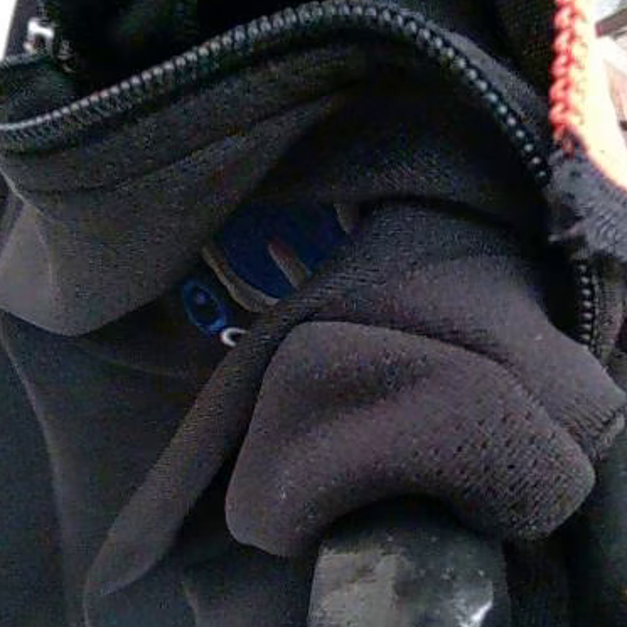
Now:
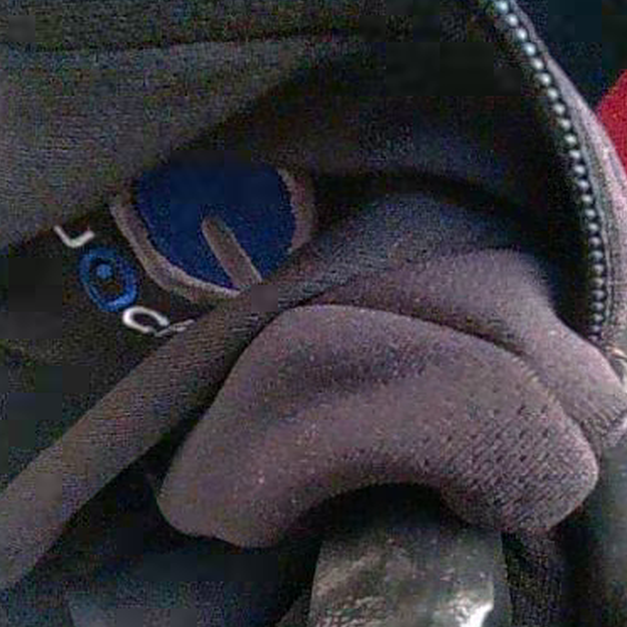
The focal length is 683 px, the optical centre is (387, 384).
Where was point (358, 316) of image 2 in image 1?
moved
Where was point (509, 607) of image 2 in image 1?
on the gripper
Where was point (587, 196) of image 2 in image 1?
moved
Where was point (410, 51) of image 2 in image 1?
moved
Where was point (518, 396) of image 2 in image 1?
moved
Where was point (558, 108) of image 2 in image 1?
moved
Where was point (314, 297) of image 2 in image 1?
on the gripper
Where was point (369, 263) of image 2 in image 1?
moved
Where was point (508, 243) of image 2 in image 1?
on the gripper
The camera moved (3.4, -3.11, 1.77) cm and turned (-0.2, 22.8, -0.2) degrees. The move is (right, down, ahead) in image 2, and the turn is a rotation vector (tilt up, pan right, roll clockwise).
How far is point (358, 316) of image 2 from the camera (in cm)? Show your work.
Same point in image 1: it moved, so can't triangulate
Depth ≈ 6.0 cm
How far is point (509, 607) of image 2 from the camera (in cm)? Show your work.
Same point in image 1: it moves with the camera, so can't triangulate
Depth ≈ 5.6 cm
